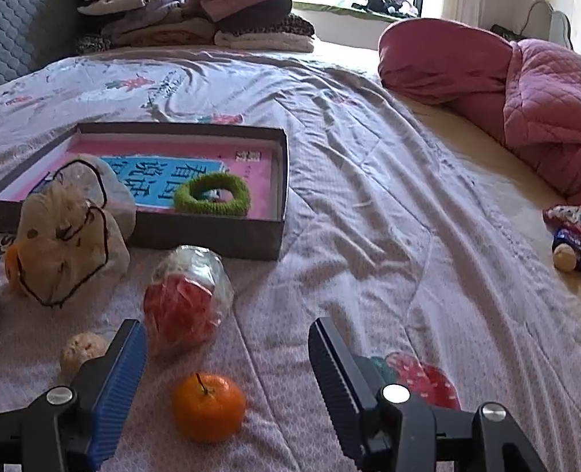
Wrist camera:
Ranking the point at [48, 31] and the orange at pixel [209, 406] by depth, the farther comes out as the point at [48, 31].
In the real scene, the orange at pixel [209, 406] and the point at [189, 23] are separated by 140.3 cm, point to point.
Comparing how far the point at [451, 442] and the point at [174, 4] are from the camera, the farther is the point at [174, 4].
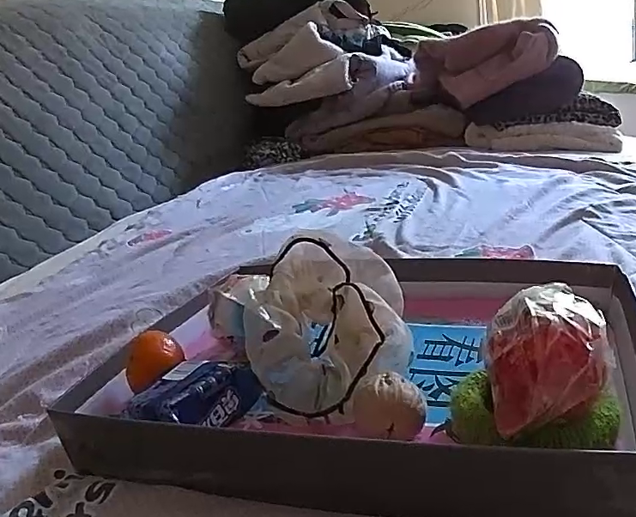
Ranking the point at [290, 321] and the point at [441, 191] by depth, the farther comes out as the point at [441, 191].
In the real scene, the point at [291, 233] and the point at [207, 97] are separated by 90.0 cm, point to point.
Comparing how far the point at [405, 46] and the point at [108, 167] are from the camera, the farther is the point at [405, 46].
